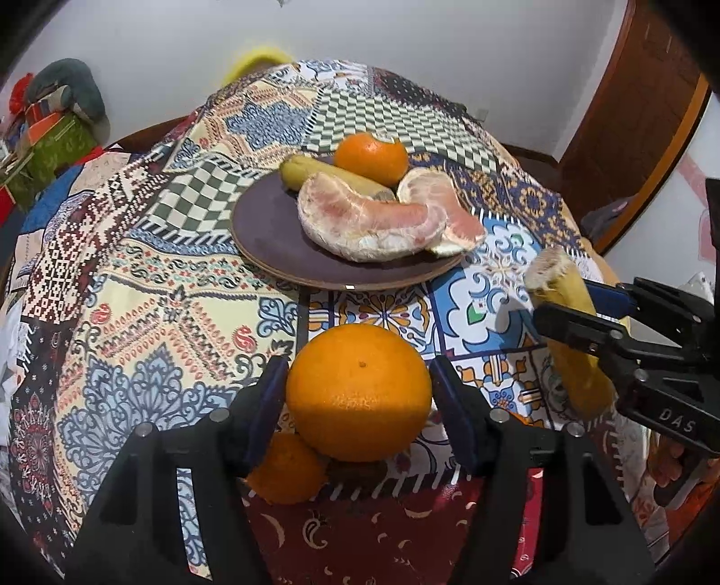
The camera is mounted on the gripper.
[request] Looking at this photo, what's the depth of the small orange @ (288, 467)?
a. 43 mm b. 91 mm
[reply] b
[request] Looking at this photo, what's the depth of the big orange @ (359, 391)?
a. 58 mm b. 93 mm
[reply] b
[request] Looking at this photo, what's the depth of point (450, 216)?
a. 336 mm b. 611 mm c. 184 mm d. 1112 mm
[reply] c
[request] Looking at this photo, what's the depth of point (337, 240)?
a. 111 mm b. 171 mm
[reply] b
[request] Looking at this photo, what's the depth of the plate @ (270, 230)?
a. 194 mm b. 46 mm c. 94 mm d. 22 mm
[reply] a
